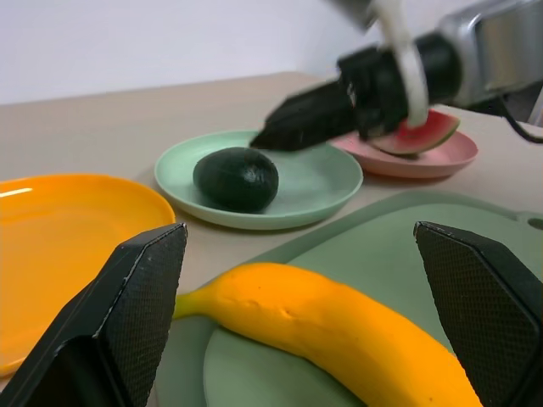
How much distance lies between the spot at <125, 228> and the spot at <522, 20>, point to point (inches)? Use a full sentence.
Measured point to point, the spot at <125, 228> and the spot at <522, 20> are 11.3 inches apart.
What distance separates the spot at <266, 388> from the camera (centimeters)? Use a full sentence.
The spot at <266, 388> appears at a camera distance of 14.4 centimeters.
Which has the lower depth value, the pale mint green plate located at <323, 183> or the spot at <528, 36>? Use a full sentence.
In this photo, of the pale mint green plate located at <323, 183> and the spot at <528, 36>, the one closer to the camera is the spot at <528, 36>.
